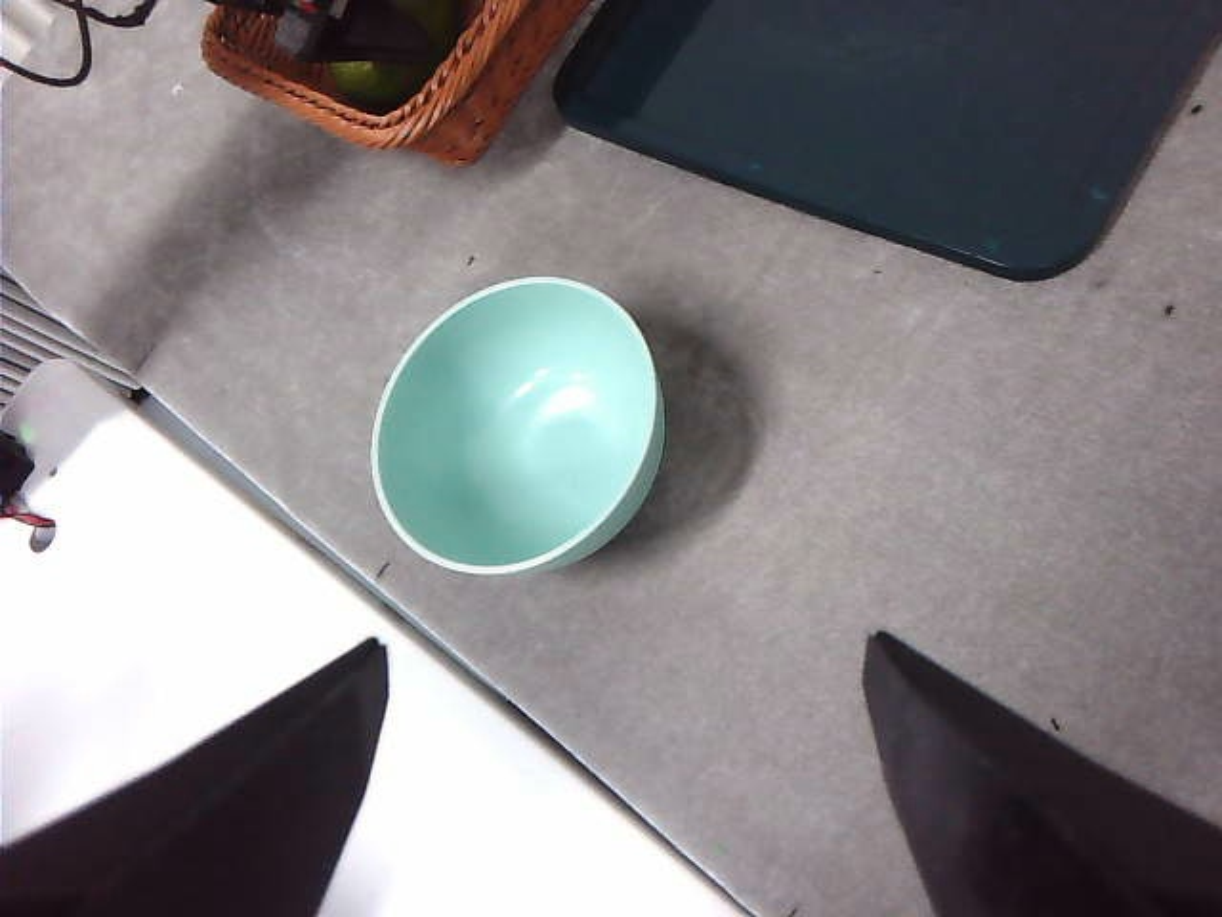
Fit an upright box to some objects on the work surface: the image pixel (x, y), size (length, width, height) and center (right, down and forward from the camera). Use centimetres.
1. mint green bowl: [522, 428]; [12.1, 11.2, 5.7]; [-2.9, -0.6, 34.9] cm

